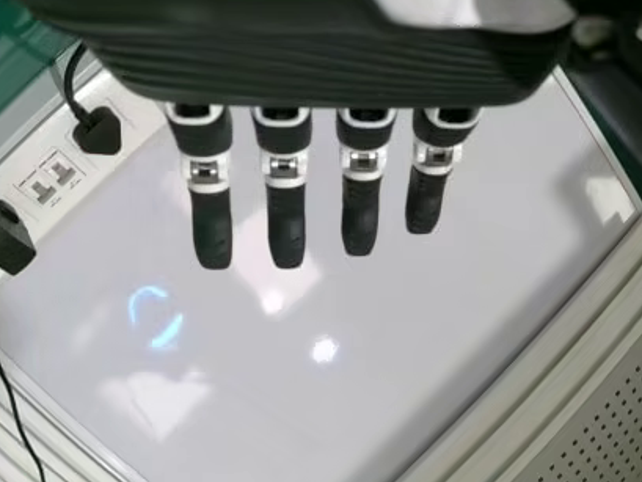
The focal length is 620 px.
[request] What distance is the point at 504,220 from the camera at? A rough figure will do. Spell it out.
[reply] six hundred seventy-two millimetres
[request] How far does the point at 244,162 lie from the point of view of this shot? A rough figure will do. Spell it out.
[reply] five hundred seventy-seven millimetres
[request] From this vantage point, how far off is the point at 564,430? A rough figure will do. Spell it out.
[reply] seven hundred twenty millimetres
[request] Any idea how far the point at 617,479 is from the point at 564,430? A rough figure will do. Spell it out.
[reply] one hundred fifty-eight millimetres
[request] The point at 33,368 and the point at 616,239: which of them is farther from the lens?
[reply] the point at 616,239
